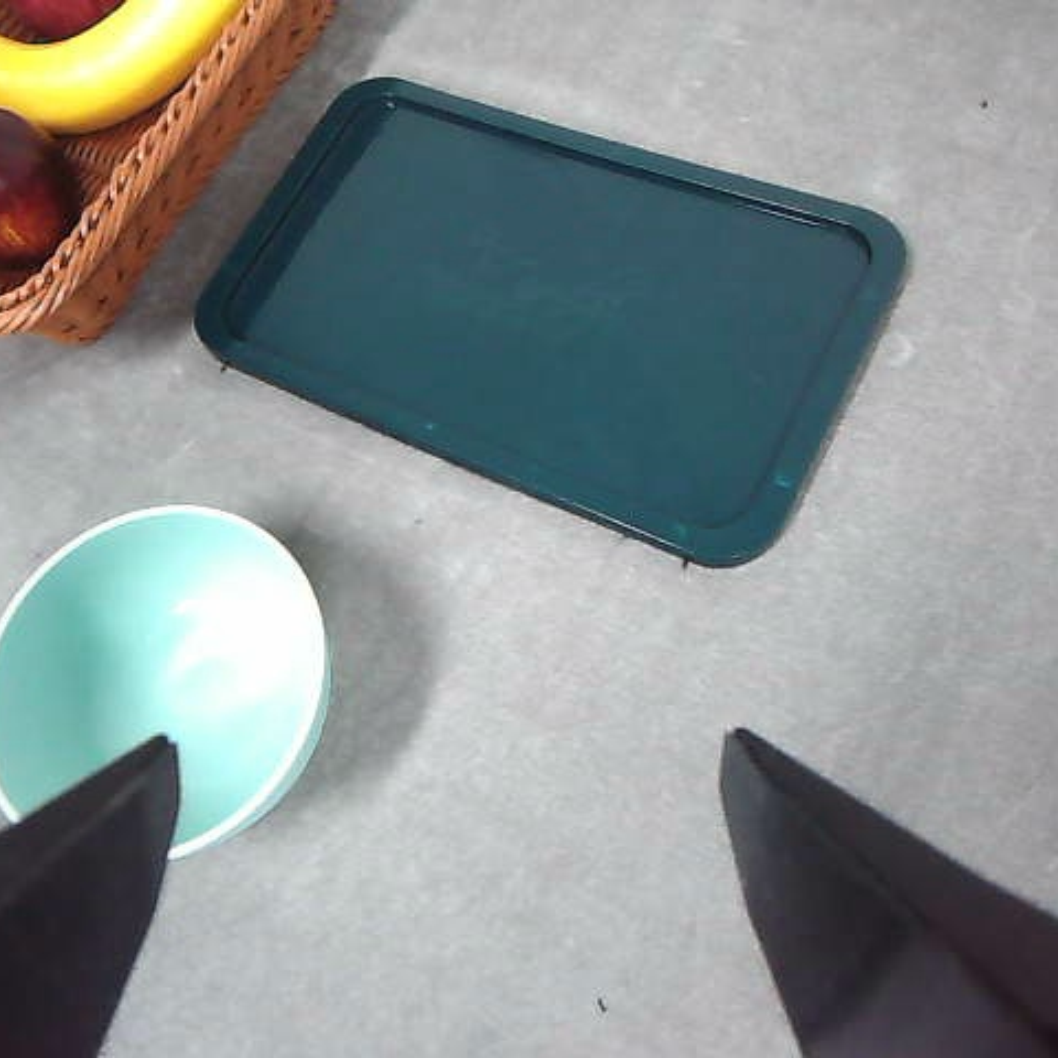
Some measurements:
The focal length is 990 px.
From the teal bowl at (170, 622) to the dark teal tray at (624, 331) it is 21.5 centimeters.
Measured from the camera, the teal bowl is 38.9 centimeters away.
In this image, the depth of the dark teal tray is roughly 40.1 centimeters.
